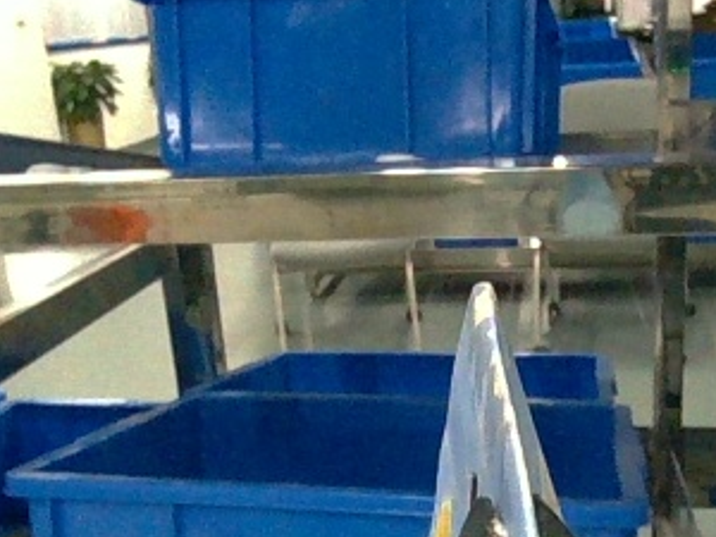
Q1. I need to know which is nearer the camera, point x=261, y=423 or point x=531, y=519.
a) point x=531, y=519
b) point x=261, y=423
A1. a) point x=531, y=519

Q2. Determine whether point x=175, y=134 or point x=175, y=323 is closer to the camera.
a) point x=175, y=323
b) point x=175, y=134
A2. b) point x=175, y=134

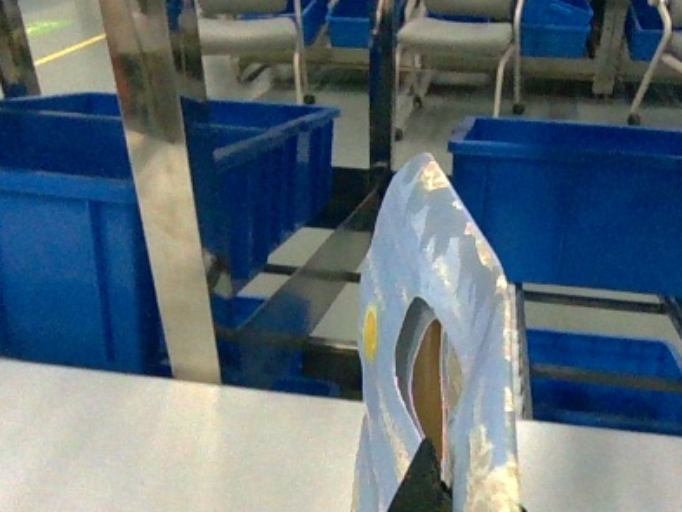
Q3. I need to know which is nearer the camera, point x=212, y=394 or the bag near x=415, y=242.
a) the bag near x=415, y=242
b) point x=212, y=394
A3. a) the bag near x=415, y=242

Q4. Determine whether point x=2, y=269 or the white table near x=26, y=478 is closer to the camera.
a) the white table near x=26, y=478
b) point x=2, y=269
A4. a) the white table near x=26, y=478

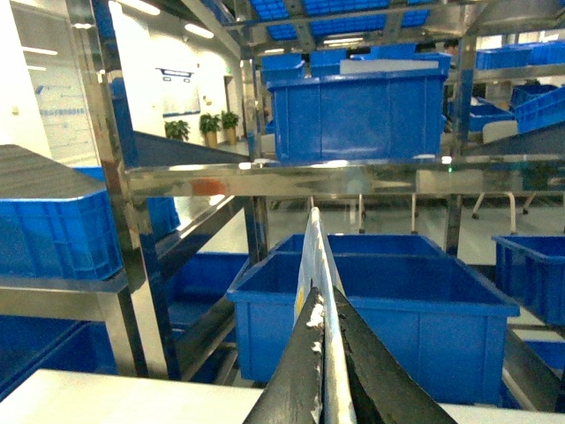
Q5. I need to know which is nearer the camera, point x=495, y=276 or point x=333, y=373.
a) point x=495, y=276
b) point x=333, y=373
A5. b) point x=333, y=373

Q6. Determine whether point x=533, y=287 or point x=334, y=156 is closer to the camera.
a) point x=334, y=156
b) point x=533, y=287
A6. a) point x=334, y=156

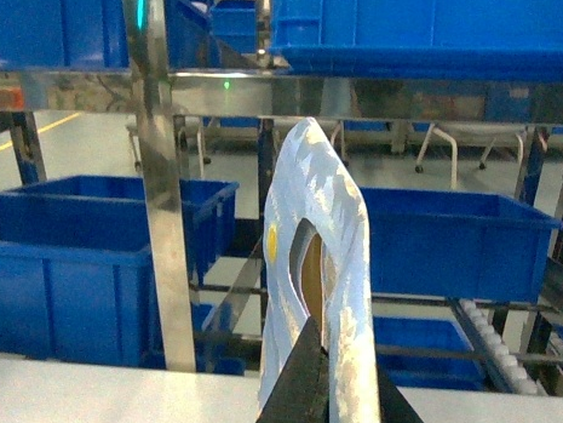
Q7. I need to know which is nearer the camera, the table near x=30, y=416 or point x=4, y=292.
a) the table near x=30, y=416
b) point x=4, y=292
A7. a) the table near x=30, y=416

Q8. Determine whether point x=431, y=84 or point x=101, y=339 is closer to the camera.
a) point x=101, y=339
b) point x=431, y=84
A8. b) point x=431, y=84

